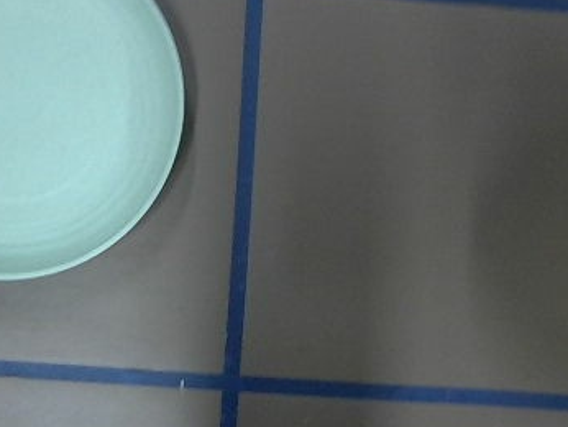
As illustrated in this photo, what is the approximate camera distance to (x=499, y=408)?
0.47 metres

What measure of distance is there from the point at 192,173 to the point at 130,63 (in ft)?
0.24

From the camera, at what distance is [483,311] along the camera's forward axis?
464mm

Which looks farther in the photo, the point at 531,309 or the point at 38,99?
the point at 531,309

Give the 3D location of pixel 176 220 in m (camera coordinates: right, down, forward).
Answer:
(-0.063, 0.004, 0.444)

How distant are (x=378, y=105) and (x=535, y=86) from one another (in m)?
0.10

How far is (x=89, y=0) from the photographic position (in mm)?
433

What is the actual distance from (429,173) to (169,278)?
166mm

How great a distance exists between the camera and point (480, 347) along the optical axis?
0.46 m

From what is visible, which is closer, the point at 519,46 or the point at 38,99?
the point at 38,99

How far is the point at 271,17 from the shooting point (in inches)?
17.71

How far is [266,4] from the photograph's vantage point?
0.45 metres

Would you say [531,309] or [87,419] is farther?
[531,309]

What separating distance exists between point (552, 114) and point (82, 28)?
281 millimetres

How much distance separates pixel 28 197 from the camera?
43.2cm

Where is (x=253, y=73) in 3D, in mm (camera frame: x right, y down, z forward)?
(-18, -82, 449)

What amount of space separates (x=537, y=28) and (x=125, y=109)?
0.25 meters

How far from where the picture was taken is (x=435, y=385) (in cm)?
46.2

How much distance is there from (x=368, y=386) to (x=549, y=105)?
0.20 meters

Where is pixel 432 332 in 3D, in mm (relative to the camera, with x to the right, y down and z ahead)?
(89, 72, 461)

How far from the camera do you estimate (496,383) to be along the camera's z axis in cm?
46.5
